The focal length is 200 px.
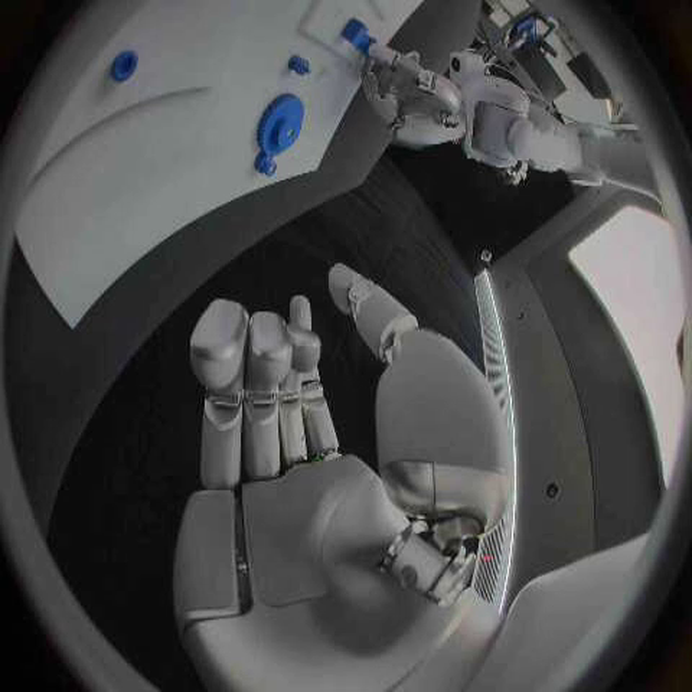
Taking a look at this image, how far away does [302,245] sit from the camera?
0.73 meters

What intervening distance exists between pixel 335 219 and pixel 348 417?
0.77m

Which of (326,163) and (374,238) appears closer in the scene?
(326,163)

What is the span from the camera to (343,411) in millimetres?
616

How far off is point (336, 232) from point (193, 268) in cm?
77.7

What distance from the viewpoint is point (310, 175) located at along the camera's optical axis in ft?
1.09

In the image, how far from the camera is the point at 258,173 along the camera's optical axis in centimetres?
19.9

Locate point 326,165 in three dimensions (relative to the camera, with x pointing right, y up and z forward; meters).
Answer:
(-0.030, 0.314, 0.352)

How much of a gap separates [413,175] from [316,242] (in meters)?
2.13

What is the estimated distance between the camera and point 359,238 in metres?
0.99

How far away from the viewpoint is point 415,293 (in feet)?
3.84

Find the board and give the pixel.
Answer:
[173, 160]

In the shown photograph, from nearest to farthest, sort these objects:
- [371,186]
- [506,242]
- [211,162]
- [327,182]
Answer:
[211,162] < [327,182] < [371,186] < [506,242]

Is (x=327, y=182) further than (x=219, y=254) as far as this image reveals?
Yes

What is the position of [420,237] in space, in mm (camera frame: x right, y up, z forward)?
(736, 801, 1597)

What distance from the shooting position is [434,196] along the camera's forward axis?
208.9cm

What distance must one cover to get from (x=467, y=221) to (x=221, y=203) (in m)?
2.95

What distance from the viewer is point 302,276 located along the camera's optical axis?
27.03 inches
